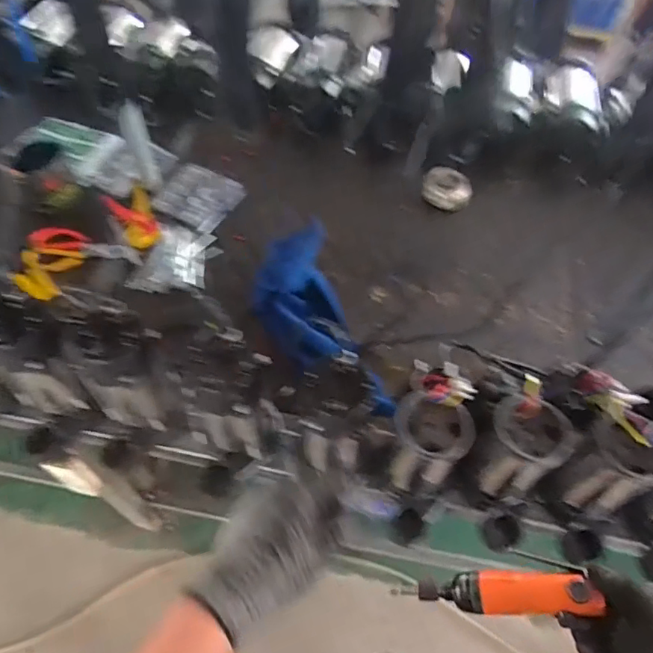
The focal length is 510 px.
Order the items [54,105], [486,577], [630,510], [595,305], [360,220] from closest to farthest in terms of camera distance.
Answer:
1. [486,577]
2. [630,510]
3. [595,305]
4. [360,220]
5. [54,105]

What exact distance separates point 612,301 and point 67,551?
5.131ft

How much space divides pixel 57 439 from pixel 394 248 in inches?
29.04

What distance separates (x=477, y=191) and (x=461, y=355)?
459mm

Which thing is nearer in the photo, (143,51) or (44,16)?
(44,16)

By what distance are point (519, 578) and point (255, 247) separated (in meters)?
0.75

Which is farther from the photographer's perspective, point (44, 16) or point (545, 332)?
point (44, 16)

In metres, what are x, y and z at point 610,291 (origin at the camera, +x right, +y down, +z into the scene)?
(0.517, -0.065, 0.928)

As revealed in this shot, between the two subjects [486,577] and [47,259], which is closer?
[486,577]

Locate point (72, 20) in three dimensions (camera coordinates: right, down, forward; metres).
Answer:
(-0.598, -0.721, 1.203)

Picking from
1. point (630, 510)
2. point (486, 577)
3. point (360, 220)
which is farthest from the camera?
point (360, 220)

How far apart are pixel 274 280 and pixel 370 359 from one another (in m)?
0.23

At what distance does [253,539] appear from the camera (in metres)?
0.42

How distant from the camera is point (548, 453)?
25.74 inches

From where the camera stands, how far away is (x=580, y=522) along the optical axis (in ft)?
2.41

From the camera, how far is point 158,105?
137.1 centimetres

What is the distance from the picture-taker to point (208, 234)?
1.08 m

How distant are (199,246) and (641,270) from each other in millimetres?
823

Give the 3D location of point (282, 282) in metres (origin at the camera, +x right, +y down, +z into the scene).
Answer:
(-0.081, -0.081, 0.932)

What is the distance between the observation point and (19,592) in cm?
149.7

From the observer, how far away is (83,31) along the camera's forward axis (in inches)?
48.21

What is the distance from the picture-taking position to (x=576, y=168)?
4.100 ft

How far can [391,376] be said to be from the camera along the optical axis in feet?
2.89
